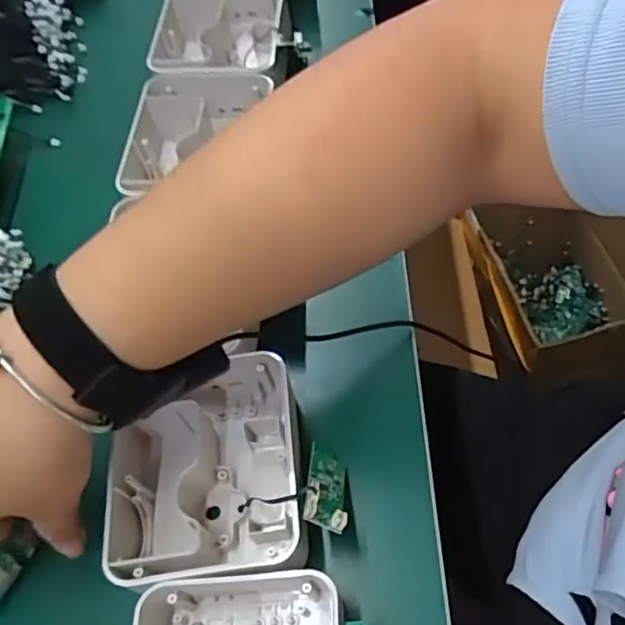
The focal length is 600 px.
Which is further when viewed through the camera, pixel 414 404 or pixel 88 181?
pixel 88 181

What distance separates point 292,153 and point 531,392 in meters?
0.431

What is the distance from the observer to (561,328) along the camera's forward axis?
41.44 inches

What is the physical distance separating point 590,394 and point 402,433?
10.93 inches

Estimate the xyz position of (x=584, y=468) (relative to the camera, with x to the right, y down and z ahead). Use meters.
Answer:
(0.209, 0.119, 0.413)

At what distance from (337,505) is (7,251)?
29.3cm

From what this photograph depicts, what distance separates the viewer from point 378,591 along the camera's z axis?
33.3 centimetres

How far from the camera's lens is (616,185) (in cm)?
23.7

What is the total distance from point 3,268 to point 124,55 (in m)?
0.278

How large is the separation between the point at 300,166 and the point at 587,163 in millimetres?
113

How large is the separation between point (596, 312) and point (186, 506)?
93.1 cm

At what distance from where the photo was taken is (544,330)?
3.484ft

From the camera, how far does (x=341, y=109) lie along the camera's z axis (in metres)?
0.254

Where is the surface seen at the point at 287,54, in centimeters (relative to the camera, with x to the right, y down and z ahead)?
(-1.0, -19.6, 53.4)

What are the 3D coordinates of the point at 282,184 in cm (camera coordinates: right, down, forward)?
(-0.8, -4.7, 25.5)

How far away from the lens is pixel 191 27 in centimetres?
60.6

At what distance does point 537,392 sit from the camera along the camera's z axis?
22.96 inches

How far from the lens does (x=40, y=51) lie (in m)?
0.600

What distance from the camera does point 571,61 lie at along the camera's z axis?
0.225 meters
